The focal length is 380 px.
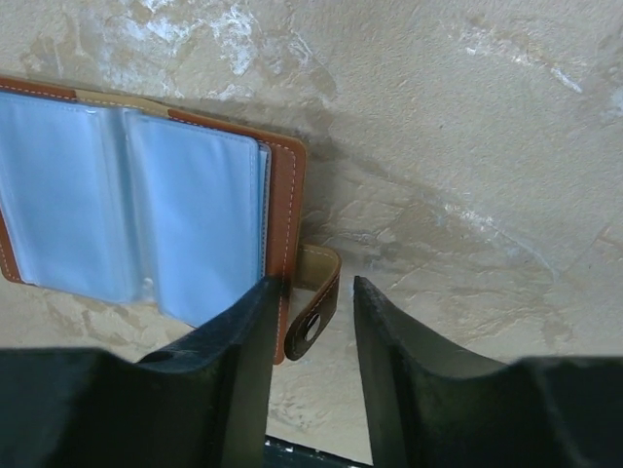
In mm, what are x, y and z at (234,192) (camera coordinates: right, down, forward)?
(-30, -17, 136)

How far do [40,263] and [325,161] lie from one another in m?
0.15

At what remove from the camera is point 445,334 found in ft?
0.59

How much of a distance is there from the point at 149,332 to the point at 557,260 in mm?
204

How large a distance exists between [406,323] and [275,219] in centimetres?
6.3

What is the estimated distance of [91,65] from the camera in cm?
14.9

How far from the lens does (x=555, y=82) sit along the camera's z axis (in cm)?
12.7

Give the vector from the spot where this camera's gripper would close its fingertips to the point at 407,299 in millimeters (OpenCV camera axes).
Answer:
(42, 9, 26)

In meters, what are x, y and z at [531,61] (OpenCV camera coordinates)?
(0.071, -0.059, 0.126)

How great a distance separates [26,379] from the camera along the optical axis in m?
0.03

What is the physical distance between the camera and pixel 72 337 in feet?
0.73

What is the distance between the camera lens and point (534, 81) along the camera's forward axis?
0.13m

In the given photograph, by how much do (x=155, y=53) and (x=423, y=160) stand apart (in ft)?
0.36

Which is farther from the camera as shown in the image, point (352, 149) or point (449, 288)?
point (449, 288)

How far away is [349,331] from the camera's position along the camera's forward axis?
189 mm

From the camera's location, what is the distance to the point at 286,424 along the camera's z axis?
22.9cm

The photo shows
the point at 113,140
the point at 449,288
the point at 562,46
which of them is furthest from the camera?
the point at 449,288

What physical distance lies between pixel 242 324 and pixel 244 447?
2.7 cm

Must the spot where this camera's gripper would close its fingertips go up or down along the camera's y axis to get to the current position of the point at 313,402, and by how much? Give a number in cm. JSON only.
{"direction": "down", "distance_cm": 7.4}

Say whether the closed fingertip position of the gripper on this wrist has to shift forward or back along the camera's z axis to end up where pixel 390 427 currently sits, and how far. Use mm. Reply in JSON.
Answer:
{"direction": "back", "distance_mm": 72}

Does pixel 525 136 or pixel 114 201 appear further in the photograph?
pixel 114 201

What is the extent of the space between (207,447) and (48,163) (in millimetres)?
150

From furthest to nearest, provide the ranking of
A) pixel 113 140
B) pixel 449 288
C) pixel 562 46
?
1. pixel 449 288
2. pixel 113 140
3. pixel 562 46

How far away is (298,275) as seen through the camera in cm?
15.8

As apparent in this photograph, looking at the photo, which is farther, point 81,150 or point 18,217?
point 18,217

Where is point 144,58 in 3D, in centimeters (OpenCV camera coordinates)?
(-6.6, -6.9, 14.4)

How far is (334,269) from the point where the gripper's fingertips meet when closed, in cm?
1.1
